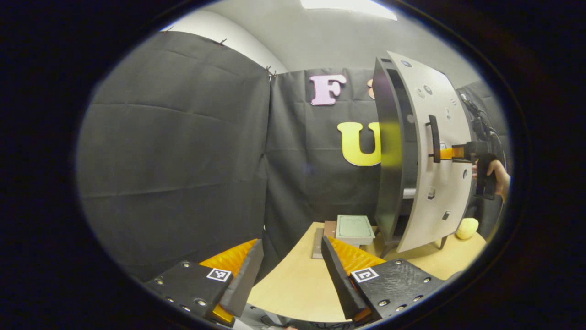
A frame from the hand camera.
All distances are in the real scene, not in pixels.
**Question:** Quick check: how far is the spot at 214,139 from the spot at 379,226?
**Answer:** roughly 101.5 centimetres

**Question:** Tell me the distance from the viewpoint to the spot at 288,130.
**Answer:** roughly 107.9 centimetres

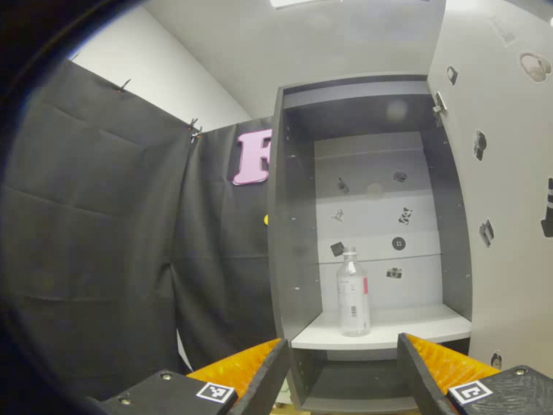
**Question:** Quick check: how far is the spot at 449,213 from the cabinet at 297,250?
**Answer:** roughly 39.4 centimetres

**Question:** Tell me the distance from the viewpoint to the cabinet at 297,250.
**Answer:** roughly 54.1 centimetres

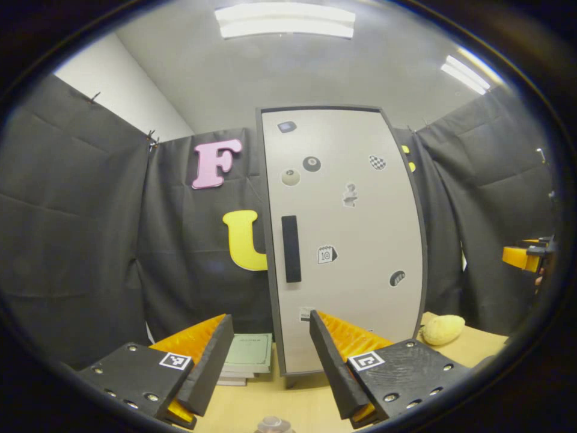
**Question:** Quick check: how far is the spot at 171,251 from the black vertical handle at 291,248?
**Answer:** roughly 78.3 centimetres

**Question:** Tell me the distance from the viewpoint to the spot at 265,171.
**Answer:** roughly 47.3 centimetres

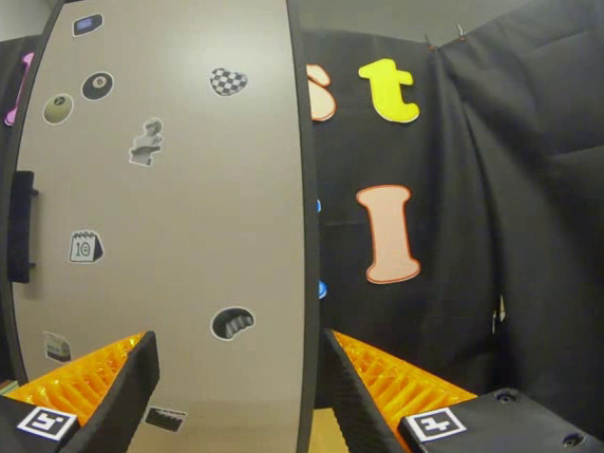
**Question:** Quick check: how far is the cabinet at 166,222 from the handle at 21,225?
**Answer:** roughly 17.3 centimetres

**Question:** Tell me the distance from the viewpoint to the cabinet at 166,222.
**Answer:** roughly 34.0 centimetres

